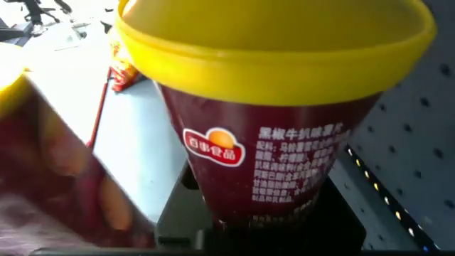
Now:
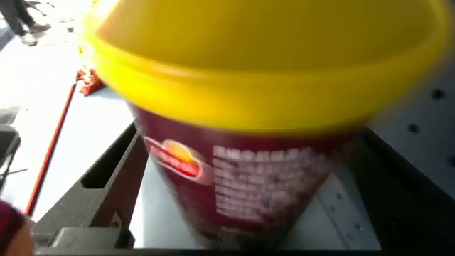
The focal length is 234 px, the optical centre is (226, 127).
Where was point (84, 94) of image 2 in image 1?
[116, 91]
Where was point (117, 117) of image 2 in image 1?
[147, 112]
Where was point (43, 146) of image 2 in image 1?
[86, 135]
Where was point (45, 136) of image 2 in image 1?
[87, 127]
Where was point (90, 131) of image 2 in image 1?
[125, 123]
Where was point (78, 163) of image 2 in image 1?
[118, 148]
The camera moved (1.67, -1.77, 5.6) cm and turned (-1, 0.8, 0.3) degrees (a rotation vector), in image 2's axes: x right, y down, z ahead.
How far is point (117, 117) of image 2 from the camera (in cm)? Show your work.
Match in image 1: (147, 112)
Lens distortion: small
With the camera's turn undone = (147, 112) rotated by (1, -0.8, -0.3) degrees = (143, 108)
Shift in x = 143 - 117 = 26 px
Pixels from centre = 143 - 226 = -83 px
Depth = (focal length * move right - pixels from centre * move ahead) / shift = (234 * 1.67 - (-83) * 5.6) / 26 = (390.78 - (-464.8)) / 26 = 855.58 / 26 = 32.9 cm
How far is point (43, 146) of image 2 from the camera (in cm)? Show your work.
Match in image 1: (86, 135)
Lens distortion: small
With the camera's turn undone = (86, 135) rotated by (1, -0.8, -0.3) degrees = (82, 132)
Shift in x = 82 - 43 = 39 px
Pixels from centre = 82 - 226 = -144 px
Depth = (focal length * move right - pixels from centre * move ahead) / shift = (234 * 1.67 - (-144) * 5.6) / 39 = (390.78 - (-806.4)) / 39 = 1197.18 / 39 = 30.7 cm
